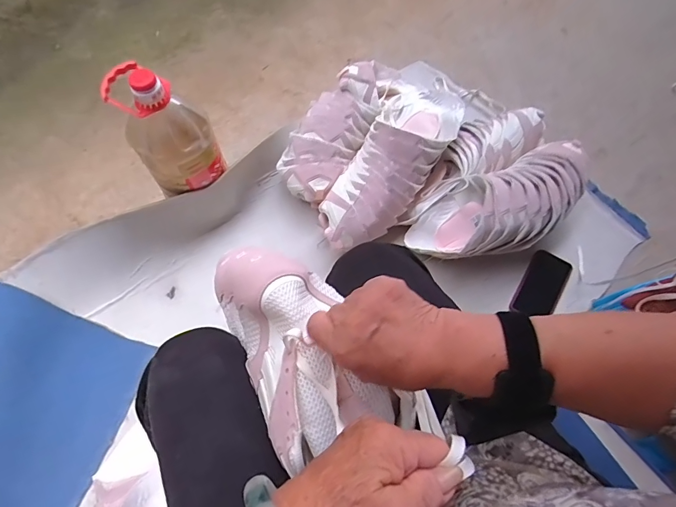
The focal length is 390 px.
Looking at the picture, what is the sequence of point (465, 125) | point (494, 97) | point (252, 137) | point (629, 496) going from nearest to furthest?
point (629, 496), point (465, 125), point (252, 137), point (494, 97)

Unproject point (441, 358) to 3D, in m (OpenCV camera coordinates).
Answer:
(0.070, 0.071, 0.266)

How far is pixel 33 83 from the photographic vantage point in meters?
1.090

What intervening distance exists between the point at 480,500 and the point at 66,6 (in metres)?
1.611

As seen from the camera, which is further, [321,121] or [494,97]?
[494,97]

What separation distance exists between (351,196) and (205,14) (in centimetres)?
85.7

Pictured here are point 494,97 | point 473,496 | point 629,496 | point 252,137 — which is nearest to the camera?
point 629,496

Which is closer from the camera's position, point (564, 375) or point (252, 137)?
point (564, 375)

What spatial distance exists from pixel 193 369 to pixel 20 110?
111.3 centimetres

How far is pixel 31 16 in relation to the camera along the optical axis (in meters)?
1.194

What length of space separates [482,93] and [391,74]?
28.2 centimetres

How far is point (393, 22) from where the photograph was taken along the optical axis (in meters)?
1.267

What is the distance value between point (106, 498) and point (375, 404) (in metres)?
0.457

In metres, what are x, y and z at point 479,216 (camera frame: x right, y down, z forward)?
(0.279, -0.073, 0.772)

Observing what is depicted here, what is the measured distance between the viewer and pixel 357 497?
0.192m

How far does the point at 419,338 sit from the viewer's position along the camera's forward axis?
27.4 centimetres

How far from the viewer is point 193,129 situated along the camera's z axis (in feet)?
2.303

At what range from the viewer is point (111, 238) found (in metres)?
0.815

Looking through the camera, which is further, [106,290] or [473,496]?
[106,290]

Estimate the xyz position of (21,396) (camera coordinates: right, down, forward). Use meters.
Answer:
(-0.579, 0.262, 0.719)

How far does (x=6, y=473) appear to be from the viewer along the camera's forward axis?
26.57 inches

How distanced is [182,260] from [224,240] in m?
0.099

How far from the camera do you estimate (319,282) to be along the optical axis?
1.283ft
